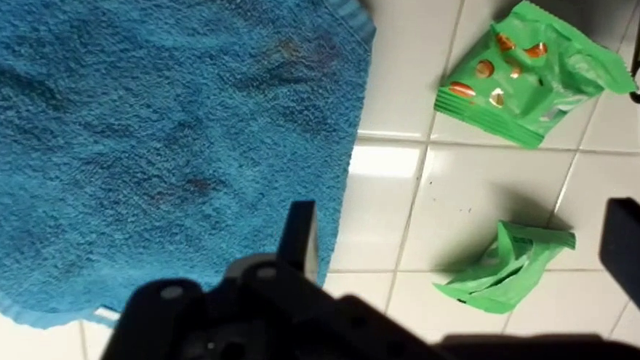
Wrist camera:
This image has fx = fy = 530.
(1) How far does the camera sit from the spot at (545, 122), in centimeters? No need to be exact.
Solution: ~32 centimeters
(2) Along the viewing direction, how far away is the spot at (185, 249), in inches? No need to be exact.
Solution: ~14 inches
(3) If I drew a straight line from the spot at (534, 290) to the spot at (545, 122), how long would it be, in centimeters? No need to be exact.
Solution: ~18 centimeters
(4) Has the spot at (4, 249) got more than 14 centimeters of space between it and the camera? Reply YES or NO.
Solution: YES
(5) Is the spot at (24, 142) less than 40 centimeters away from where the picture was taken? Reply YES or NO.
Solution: YES
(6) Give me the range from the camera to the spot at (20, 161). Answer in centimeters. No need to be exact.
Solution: ~29 centimeters
